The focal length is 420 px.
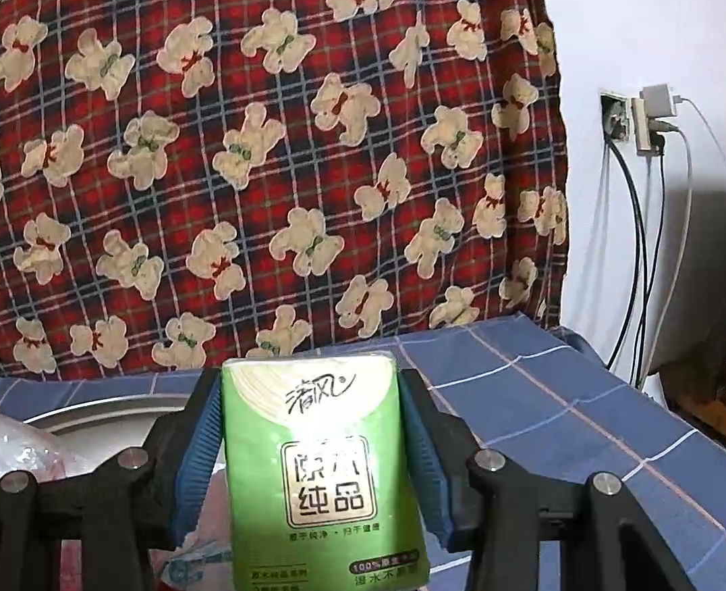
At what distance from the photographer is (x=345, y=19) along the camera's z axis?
360 millimetres

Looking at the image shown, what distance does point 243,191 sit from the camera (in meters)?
0.39

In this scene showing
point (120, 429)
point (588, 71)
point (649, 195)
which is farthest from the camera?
point (649, 195)

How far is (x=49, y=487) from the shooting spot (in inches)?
2.44

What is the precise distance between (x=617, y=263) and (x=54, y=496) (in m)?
0.71

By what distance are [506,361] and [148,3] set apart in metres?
0.51

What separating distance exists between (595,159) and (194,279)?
56.5 centimetres

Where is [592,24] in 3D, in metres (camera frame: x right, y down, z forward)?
(0.374, -0.402, 0.467)

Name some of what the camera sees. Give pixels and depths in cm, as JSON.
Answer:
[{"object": "green tissue pack", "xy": [320, 482], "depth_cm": 9.4}]

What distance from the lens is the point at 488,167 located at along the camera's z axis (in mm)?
462

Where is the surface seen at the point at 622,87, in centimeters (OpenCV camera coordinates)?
(42.9, -31.6, 50.6)

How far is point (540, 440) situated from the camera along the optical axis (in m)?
0.29

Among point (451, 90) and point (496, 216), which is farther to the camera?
point (496, 216)

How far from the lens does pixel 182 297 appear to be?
0.40 metres

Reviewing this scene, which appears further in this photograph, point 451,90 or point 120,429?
point 451,90

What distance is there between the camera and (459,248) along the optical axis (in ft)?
1.56

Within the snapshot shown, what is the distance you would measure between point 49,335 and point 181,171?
0.788ft

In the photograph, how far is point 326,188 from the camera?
1.347ft
